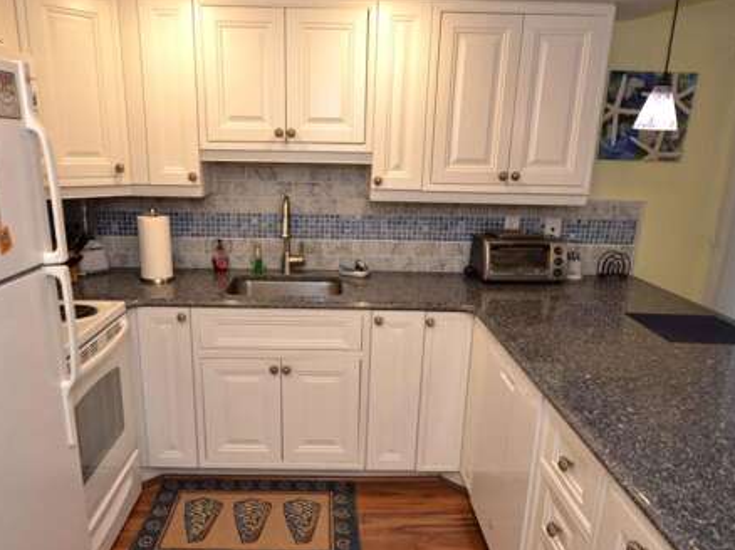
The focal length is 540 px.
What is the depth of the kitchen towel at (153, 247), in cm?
252.4
